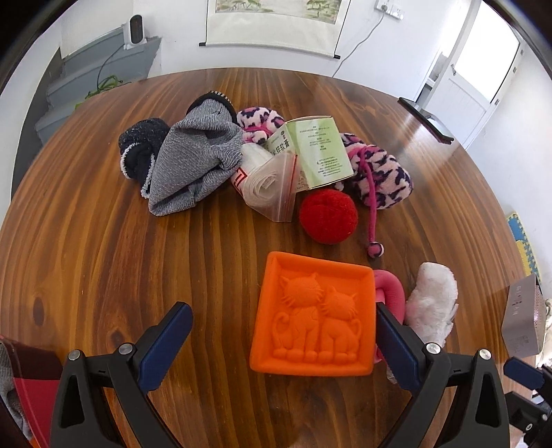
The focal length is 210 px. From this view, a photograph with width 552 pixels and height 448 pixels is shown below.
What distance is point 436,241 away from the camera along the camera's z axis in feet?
0.606

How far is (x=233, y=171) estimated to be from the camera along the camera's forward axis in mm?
136

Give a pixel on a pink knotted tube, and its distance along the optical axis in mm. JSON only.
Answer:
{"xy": [391, 293], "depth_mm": 130}

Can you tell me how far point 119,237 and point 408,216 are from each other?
274 mm

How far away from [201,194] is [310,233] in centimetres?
8.3

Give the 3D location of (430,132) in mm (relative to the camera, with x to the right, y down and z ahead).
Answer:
(342, -247, 339)

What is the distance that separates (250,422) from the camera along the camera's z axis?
0.096 meters

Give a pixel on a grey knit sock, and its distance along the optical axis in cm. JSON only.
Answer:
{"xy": [193, 161], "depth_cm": 12.3}

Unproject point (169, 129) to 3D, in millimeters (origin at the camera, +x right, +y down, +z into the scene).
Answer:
(-104, -106, 160)

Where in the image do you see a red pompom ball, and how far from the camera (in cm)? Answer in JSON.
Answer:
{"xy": [328, 215], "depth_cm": 13.7}

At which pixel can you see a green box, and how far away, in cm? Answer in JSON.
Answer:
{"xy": [316, 151], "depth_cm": 13.5}

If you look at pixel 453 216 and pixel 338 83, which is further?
pixel 338 83

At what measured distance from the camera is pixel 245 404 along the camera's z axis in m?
0.102

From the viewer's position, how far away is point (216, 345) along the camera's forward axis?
0.386 ft

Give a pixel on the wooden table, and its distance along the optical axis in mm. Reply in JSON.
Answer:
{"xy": [103, 241], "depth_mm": 133}

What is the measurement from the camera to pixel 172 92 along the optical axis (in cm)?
25.7

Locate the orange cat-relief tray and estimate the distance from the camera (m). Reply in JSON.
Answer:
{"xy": [316, 315], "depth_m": 0.085}

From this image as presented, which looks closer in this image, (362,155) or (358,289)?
(358,289)

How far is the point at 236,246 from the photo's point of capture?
0.151m

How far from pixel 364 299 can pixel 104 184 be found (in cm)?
24.8

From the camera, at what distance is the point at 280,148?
0.144 m

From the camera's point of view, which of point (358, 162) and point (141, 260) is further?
point (358, 162)
